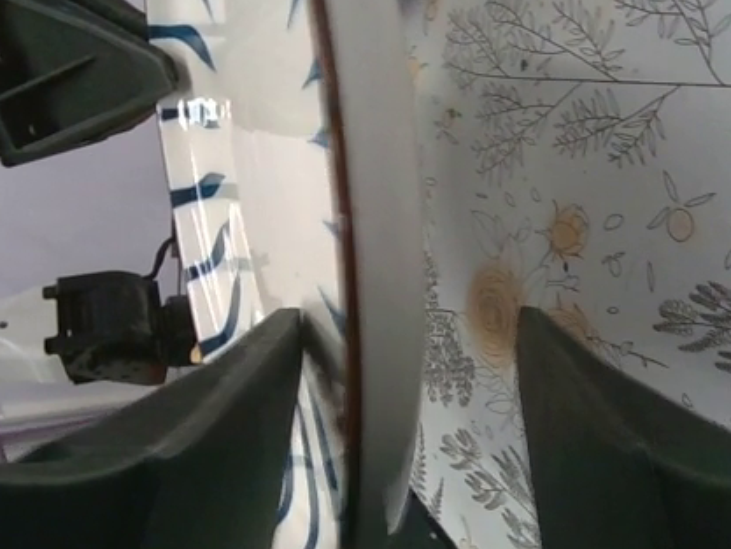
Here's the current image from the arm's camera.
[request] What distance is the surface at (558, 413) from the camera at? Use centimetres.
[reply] 9.1 cm
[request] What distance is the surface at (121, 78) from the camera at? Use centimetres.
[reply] 24.6 cm
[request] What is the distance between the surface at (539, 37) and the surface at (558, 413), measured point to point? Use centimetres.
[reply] 18.0 cm
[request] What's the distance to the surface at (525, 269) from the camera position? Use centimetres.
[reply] 25.0 cm
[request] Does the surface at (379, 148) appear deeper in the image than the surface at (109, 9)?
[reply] no
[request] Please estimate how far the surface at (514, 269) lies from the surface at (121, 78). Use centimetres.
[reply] 15.8 cm
